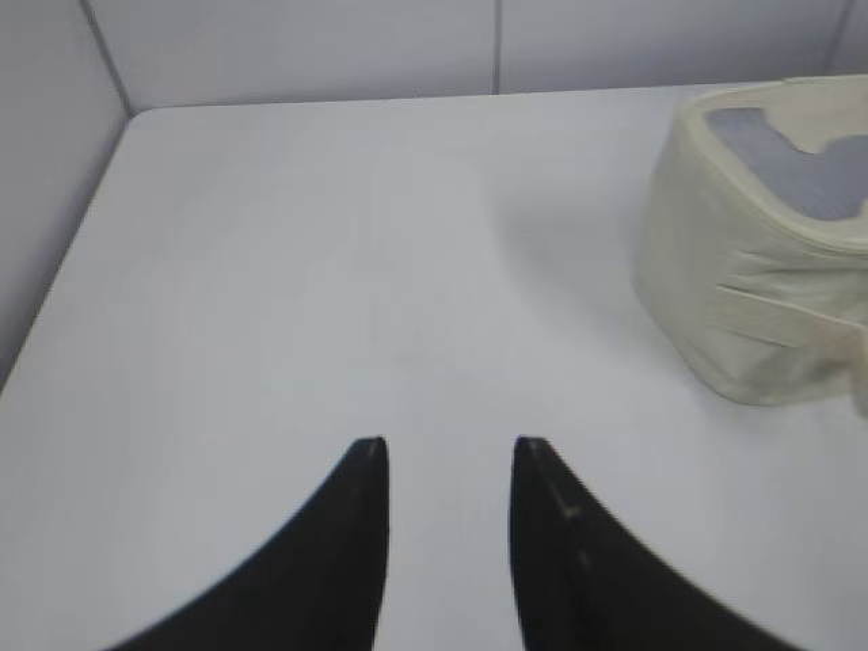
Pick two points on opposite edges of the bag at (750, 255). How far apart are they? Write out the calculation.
Actual span ~ 19.3 cm
Edges: (750, 88), (750, 404)
Span in the image = 404 - 88 = 316 px
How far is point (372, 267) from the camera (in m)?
0.517
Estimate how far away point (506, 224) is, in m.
0.551
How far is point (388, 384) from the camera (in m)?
0.439
